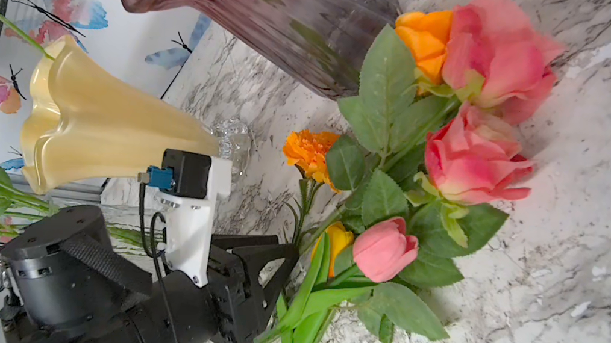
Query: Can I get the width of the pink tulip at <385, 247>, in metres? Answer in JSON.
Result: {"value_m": 0.038}
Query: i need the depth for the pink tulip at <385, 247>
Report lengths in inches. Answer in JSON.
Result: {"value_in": 10.9}
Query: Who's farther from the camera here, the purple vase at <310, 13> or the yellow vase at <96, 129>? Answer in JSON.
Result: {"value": "yellow vase"}
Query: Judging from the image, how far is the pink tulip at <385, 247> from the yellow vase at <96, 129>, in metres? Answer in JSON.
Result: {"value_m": 0.265}
